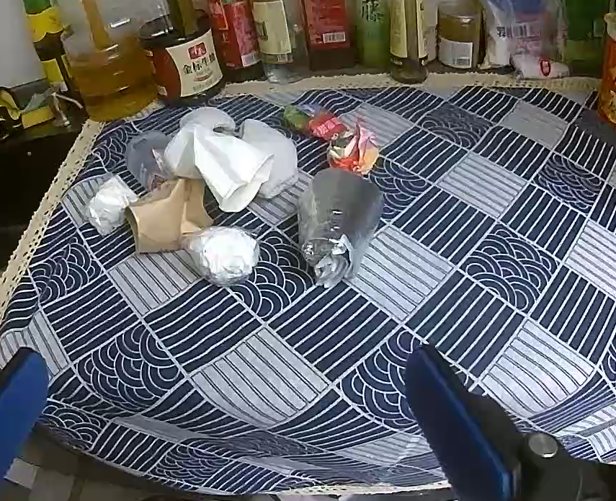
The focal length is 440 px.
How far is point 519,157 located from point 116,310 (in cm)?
44.6

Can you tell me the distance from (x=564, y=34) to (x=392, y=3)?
0.908 feet

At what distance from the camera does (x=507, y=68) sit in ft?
1.883

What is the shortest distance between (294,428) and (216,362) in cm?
7.9

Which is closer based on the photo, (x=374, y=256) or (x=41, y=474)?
(x=374, y=256)

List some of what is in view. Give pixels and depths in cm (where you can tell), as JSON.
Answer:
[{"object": "blue-and-white patterned tablecloth", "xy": [480, 316], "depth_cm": 33.5}, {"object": "crushed clear plastic cup", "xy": [336, 222]}, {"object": "brown paper cup", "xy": [165, 222], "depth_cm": 36.9}]

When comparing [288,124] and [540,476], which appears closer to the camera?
[540,476]

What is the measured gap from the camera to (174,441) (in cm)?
41.8

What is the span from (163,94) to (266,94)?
0.146 m

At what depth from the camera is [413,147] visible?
18.73 inches

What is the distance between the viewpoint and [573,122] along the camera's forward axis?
1.589 feet

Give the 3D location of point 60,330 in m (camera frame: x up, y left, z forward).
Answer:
(-0.076, 0.220, 0.351)

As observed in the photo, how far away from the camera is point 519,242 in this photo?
377mm

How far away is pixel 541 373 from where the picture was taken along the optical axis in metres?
0.296

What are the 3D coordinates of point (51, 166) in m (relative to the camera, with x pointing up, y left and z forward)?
(0.137, 0.416, 0.629)

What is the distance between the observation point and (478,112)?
0.510 metres

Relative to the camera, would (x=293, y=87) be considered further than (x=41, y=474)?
No

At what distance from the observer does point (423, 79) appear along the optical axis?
1.844ft
